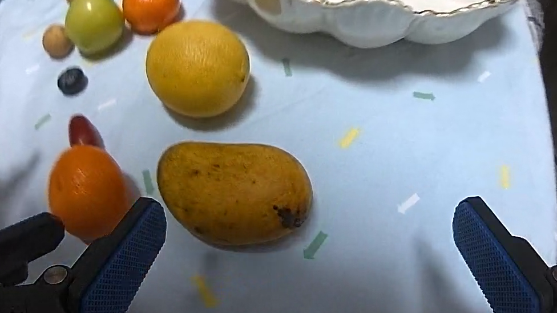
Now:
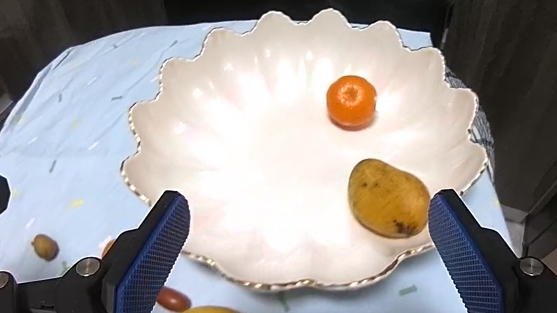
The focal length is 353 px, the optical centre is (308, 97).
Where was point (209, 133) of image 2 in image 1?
out of view
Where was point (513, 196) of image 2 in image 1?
hidden
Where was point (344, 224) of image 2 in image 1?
hidden
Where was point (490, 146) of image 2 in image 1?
[539, 28]
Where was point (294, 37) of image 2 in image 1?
out of view
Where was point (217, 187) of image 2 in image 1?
out of view
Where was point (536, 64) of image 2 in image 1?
out of view
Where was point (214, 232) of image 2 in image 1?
out of view
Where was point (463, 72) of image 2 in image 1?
out of view
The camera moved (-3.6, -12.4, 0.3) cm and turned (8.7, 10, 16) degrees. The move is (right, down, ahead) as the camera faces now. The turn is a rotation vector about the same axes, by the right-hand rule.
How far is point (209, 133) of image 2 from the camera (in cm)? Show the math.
Match in image 1: out of view, so can't triangulate
Depth by eye ~ 32.6 cm
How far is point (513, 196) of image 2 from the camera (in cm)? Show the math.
Match in image 1: hidden, so can't triangulate
Depth by eye ~ 65.5 cm
